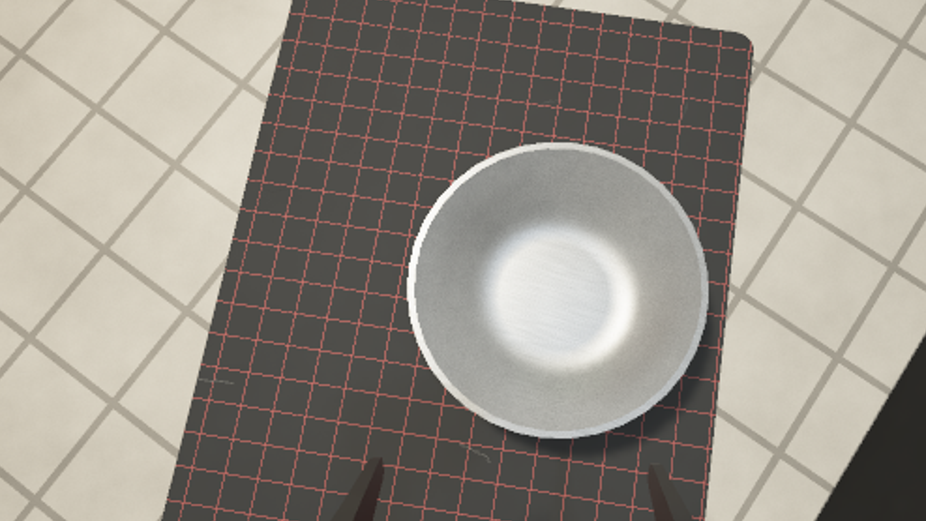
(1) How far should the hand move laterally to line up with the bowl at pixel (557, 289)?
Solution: Right: 18 millimeters.
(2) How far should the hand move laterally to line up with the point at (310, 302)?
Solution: Left: 107 millimeters.
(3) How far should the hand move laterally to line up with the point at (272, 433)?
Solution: Left: 121 millimeters.
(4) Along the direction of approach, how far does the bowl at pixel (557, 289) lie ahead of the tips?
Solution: 129 millimeters.
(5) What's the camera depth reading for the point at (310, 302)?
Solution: 247 millimeters.
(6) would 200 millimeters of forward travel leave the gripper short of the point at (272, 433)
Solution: No.
